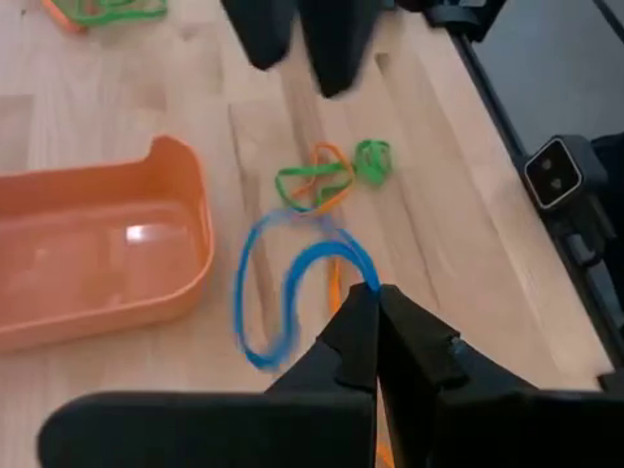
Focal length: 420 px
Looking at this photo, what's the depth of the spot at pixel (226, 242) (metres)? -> It's roughly 0.287 metres from the lens.
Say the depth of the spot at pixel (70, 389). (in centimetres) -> It's about 23.5 centimetres away.
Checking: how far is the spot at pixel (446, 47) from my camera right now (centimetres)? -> Depth: 41.4 centimetres.
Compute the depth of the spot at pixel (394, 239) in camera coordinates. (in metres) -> About 0.304 metres from the camera.
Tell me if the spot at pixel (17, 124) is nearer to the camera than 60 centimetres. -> Yes.
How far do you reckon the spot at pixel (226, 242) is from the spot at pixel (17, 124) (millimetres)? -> I'd say 175 millimetres.
